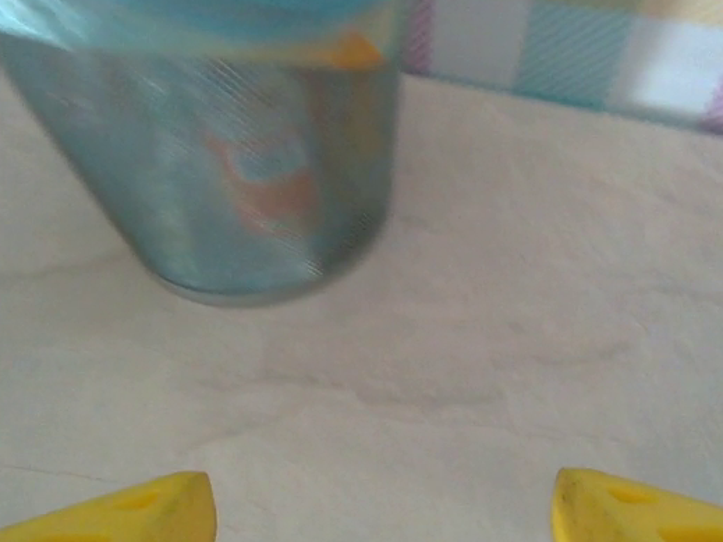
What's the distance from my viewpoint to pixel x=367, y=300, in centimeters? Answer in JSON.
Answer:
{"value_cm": 38.8}
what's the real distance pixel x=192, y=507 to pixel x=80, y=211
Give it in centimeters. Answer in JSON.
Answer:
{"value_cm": 43.1}
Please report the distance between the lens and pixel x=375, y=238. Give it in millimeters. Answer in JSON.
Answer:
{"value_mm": 412}
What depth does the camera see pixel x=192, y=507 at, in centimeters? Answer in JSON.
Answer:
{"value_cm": 8.3}
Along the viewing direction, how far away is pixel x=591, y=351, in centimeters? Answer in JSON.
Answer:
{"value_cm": 35.6}
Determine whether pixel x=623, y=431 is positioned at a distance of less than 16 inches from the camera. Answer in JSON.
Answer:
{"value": true}
